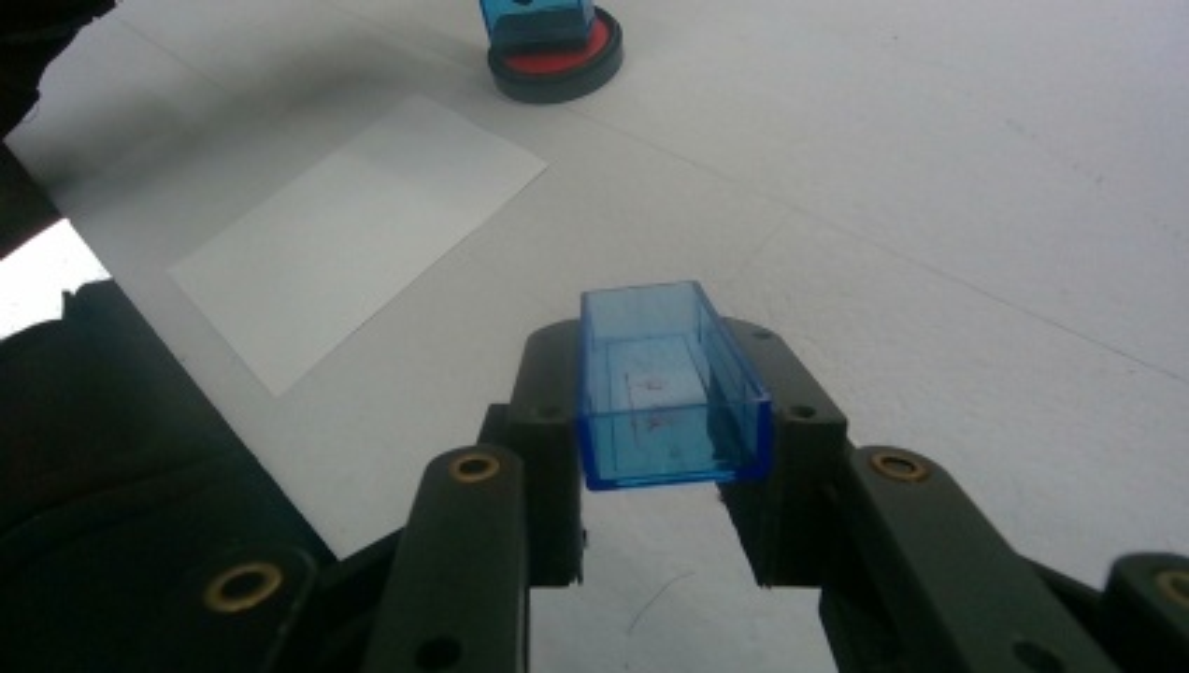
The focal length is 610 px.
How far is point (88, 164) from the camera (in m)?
0.333
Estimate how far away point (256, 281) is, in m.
0.262
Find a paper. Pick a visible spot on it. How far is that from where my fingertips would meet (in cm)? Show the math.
Where the fingertips would meet: pixel (641, 371), depth: about 11.2 cm
Paper: pixel (332, 245), depth: about 26.7 cm
Forward = object depth - fingertip depth = 26.7 - 11.2 = 15.5 cm
Right of the fingertips: about -12.3 cm
Down from the fingertips: about -4.6 cm
Total distance = sqrt(forward^2 + right^2 + down^2) = sqrt(15.5^2 + (-12.3)^2 + (-4.6)^2) = 20.3 cm
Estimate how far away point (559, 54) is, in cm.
29.4
